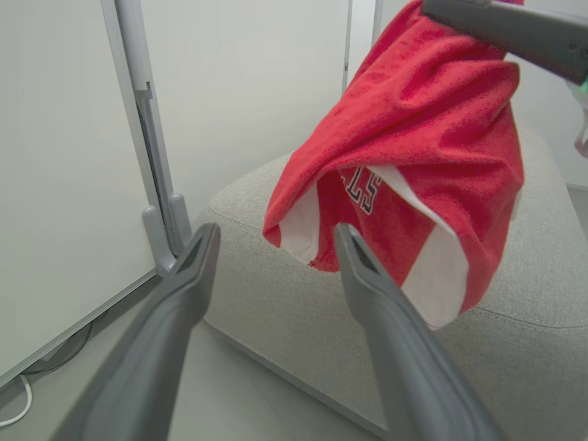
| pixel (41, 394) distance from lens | 54.0 cm |
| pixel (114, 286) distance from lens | 64.9 cm |
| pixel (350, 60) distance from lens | 123.5 cm |
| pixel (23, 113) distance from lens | 42.6 cm |
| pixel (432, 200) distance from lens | 14.2 cm |
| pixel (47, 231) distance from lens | 50.1 cm |
